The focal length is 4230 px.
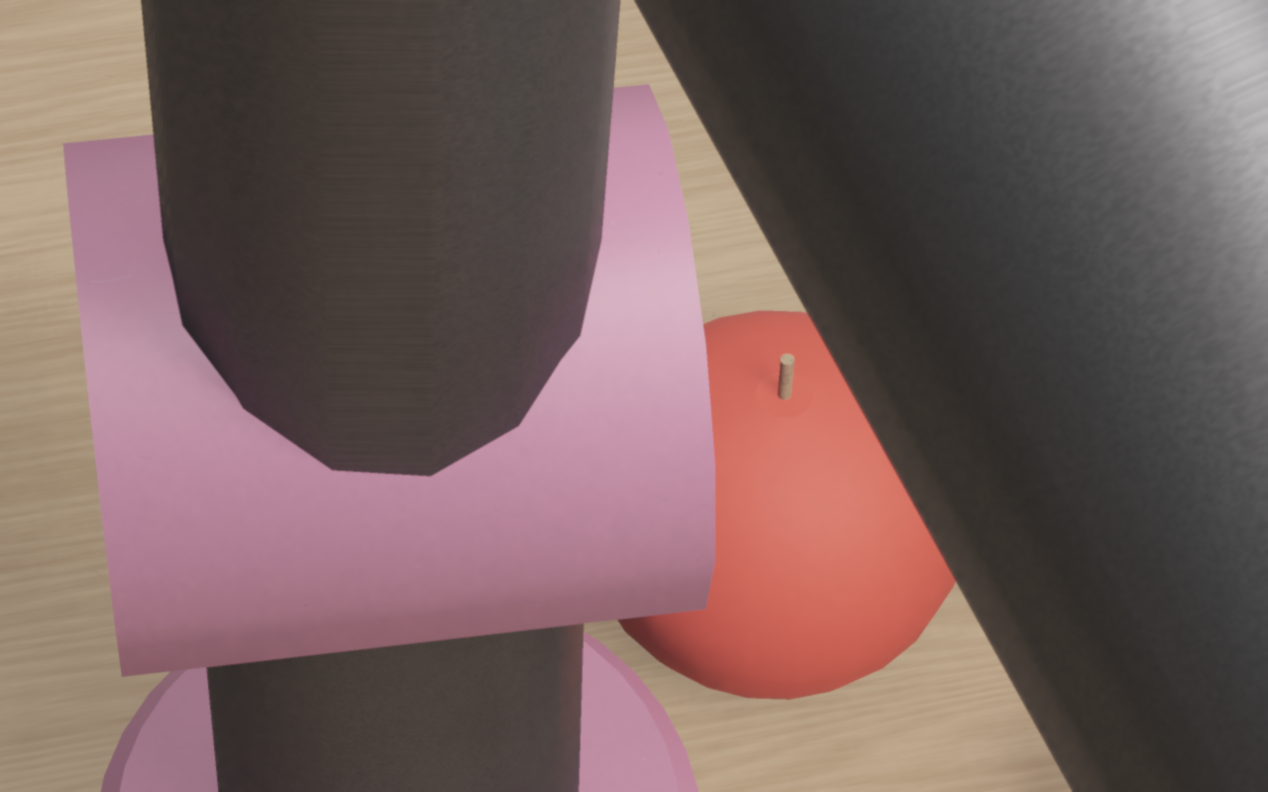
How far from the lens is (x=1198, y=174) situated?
33.0cm

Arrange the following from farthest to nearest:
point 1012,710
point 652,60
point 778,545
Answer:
point 652,60 → point 1012,710 → point 778,545

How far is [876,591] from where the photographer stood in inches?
29.57

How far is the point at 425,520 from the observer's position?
1.977ft

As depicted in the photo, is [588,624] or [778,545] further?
[588,624]

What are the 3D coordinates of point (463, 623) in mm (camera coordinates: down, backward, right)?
(34, -623, -25)

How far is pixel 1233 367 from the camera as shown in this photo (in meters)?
0.328

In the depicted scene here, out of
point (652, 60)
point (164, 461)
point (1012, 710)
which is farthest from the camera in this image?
point (652, 60)

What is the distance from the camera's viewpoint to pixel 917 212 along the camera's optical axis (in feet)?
1.112

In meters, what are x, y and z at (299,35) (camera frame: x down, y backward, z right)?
(-0.043, -0.505, -0.040)

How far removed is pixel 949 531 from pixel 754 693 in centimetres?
41.8

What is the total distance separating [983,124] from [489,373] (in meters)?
0.252

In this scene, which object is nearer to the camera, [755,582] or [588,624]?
[755,582]

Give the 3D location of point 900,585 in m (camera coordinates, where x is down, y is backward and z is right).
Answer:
(0.034, -0.754, 0.048)

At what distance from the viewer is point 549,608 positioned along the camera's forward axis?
2.044ft

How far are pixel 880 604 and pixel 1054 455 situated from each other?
1.377 ft

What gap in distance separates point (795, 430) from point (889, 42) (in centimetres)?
41.1

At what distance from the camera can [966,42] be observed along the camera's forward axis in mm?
335

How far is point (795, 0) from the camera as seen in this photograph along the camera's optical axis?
0.343 meters

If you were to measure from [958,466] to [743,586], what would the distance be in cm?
40.3

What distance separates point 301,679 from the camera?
2.134 ft

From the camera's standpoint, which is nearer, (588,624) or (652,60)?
(588,624)

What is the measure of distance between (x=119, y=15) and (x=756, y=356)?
202 millimetres
